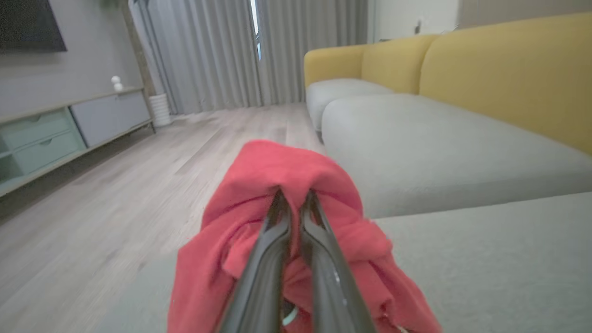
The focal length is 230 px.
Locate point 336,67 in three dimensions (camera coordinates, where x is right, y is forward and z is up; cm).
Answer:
(42.8, 250.1, 105.0)

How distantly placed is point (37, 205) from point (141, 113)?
1.30 metres

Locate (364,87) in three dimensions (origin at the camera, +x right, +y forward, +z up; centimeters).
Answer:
(52.2, 178.4, 60.0)

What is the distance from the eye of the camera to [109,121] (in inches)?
73.91

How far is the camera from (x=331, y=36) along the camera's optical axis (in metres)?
3.16

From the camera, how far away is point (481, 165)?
51.8 cm

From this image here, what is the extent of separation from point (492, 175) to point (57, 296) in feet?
4.25

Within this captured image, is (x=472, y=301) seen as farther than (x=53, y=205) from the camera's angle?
No

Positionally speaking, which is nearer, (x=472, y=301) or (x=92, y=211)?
(x=472, y=301)

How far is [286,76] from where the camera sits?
10.950 ft

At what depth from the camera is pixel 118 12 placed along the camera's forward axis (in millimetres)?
2586

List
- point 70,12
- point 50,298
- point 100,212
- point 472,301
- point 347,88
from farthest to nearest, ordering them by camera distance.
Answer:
point 70,12
point 347,88
point 100,212
point 50,298
point 472,301

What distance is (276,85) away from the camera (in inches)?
132.99

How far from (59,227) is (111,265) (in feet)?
1.73

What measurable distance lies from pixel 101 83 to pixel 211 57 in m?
1.40

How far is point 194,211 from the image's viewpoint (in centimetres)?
108.2

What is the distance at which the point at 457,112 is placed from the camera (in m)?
0.89

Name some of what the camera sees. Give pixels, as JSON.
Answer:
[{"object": "red cloth", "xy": [285, 176]}]
